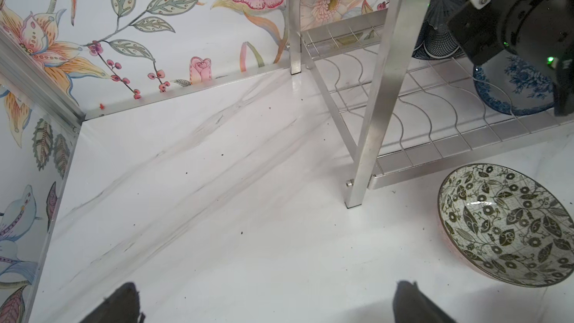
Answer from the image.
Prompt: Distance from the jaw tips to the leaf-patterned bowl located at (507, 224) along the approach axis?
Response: I'd say 16.1 cm.

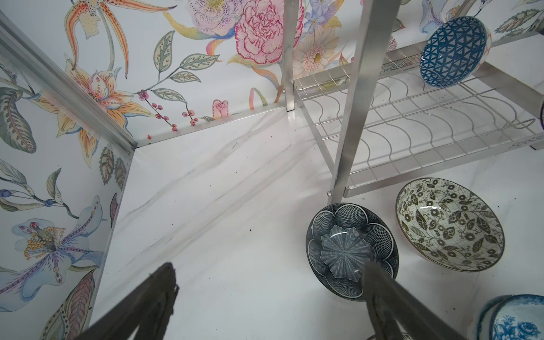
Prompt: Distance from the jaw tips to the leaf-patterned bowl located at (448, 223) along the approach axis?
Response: I'd say 15.5 cm.

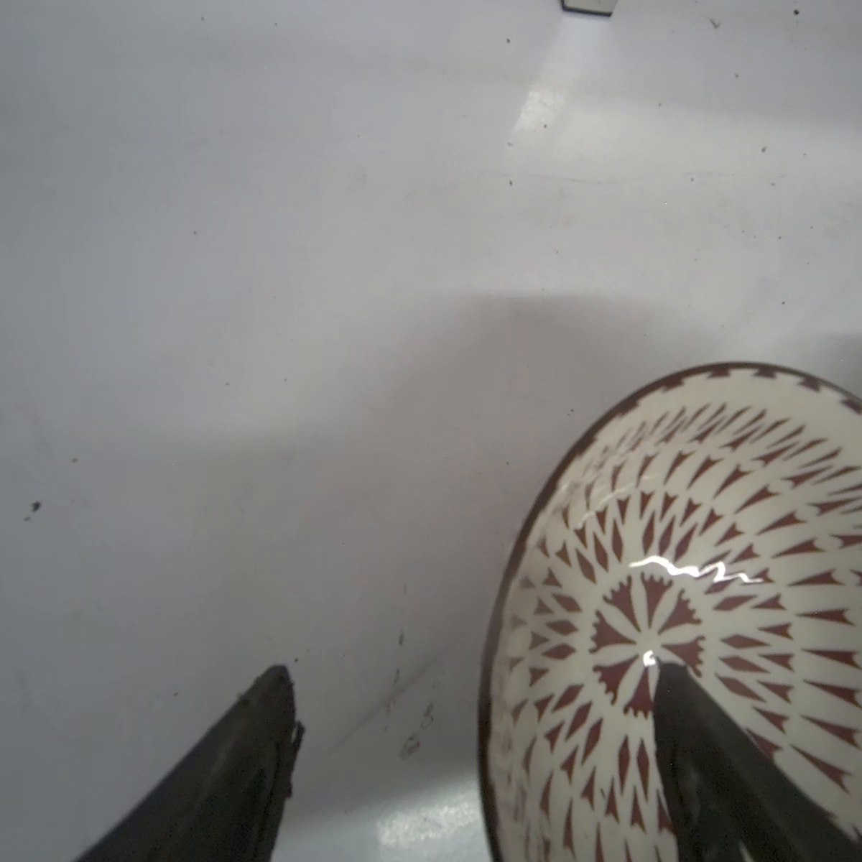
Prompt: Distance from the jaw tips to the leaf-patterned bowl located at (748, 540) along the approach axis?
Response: I'd say 4.0 cm.

